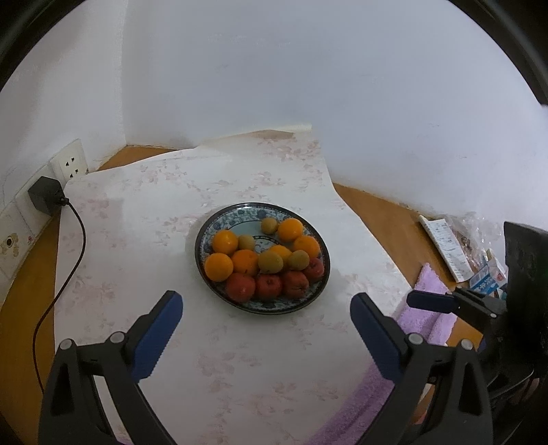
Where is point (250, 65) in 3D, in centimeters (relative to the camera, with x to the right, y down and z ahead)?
(-2.6, -30.7, 29.3)

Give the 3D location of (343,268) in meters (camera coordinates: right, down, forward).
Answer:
(0.119, 0.053, 0.303)

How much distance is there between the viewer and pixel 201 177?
37.2 cm

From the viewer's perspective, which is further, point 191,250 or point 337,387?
point 191,250

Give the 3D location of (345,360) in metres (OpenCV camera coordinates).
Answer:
(0.097, 0.153, 0.207)

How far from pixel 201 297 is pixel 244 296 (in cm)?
5.6

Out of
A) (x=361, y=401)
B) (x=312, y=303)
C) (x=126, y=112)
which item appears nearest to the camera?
(x=361, y=401)

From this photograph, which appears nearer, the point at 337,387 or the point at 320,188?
the point at 337,387

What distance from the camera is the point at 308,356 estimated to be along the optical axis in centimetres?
20.5

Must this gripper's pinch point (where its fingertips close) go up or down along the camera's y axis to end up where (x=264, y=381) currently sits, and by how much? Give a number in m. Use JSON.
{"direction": "down", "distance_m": 0.118}

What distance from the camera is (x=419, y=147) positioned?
357mm

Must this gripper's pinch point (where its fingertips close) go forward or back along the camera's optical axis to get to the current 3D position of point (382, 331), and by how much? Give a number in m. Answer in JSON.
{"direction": "back", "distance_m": 0.060}

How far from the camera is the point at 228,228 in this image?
0.299 m

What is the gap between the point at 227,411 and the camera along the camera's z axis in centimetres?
14.9

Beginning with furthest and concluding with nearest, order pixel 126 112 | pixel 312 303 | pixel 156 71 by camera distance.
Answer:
pixel 126 112 > pixel 156 71 > pixel 312 303

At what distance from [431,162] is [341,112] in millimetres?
267

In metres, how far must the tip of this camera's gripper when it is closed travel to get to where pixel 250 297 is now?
0.095

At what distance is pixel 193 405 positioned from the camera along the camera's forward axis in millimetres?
145

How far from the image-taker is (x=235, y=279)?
8.49 inches

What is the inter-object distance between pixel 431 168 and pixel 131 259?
63.9 centimetres

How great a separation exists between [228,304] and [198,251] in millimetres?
74

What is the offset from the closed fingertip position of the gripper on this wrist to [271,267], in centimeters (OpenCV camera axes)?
(0.7, 0.2, 9.6)

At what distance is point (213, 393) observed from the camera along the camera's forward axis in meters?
0.160

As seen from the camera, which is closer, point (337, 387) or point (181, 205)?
point (337, 387)

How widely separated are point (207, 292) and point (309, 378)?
154mm

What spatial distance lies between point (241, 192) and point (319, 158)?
0.190 m

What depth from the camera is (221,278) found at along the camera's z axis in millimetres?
216
